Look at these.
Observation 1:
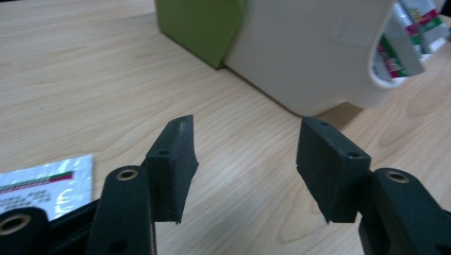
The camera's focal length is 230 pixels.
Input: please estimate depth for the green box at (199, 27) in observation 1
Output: approx. 228 millimetres
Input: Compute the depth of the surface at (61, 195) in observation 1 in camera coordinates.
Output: approx. 127 millimetres
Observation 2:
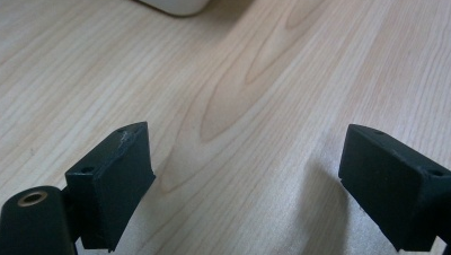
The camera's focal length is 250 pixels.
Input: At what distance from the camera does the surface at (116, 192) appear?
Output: approx. 70 millimetres
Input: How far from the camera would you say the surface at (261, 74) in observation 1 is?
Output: approx. 205 millimetres
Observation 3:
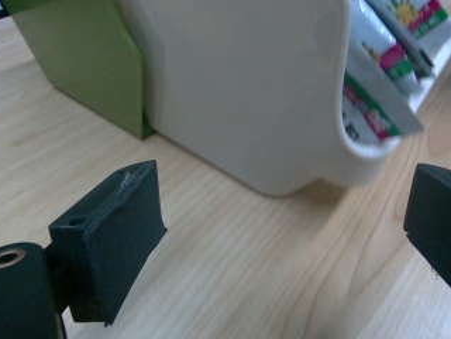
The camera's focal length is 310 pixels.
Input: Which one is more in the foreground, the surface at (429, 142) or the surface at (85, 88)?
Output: the surface at (429, 142)
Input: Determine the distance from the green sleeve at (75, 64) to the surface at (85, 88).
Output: approx. 19 millimetres
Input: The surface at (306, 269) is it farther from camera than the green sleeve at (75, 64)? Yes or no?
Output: no
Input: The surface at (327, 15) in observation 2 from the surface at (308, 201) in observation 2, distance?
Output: approx. 118 millimetres
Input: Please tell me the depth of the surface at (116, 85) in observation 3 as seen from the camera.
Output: approx. 183 millimetres
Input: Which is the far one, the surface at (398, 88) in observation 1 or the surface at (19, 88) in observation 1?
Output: the surface at (398, 88) in observation 1
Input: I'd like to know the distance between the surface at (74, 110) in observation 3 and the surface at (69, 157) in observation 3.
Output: approx. 54 millimetres
